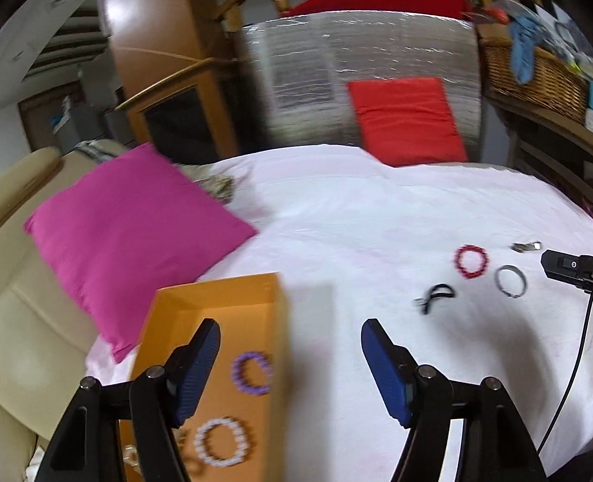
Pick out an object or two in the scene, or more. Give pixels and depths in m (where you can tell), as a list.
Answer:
- black hair tie (436, 293)
- red cushion (406, 119): 0.742 m
- cream headboard (11, 336)
- purple bead bracelet (251, 372)
- wicker basket (539, 70)
- orange box (273, 304)

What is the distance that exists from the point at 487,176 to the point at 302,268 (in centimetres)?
60.8

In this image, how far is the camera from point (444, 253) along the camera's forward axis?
0.352 meters

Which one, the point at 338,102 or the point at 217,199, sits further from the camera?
the point at 338,102

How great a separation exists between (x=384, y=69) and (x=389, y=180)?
1.933ft

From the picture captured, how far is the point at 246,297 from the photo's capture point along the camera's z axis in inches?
13.10

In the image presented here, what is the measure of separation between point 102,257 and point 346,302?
0.382 meters

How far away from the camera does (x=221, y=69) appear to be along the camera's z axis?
0.716 metres

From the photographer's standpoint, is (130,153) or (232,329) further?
(130,153)

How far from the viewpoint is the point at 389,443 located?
0.557 ft

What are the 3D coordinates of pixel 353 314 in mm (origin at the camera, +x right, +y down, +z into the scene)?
(75, 95, 306)

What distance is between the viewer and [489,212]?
16.13 inches

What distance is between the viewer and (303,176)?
597 mm

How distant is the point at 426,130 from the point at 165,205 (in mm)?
831

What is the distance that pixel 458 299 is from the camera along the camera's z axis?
286 mm

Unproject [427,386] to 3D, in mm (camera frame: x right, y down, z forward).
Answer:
(44, 47, 63)

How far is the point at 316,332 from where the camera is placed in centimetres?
29.6
